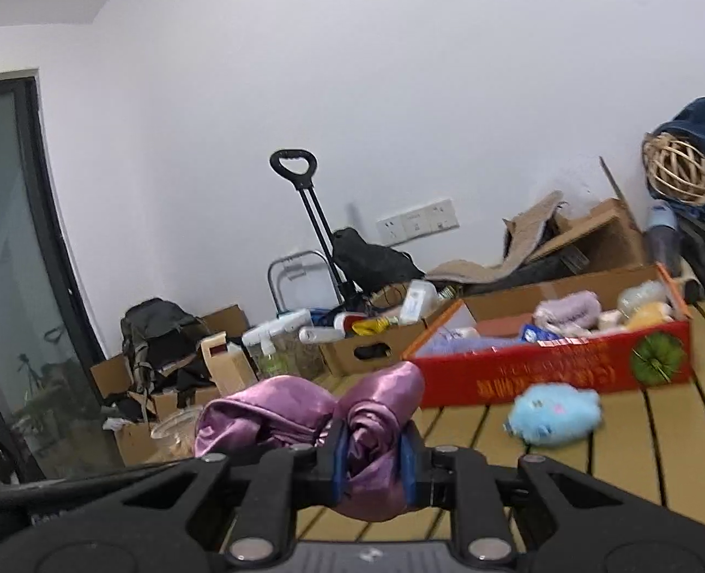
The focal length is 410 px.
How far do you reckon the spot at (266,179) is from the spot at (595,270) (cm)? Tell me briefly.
Straight line: 116.3cm.
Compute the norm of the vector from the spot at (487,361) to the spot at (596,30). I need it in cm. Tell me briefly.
Looks like 103.5cm.
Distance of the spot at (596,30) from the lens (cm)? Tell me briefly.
Depth: 80.3cm.
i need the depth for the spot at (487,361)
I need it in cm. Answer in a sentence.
The camera is 40.5cm from the spot at (487,361).
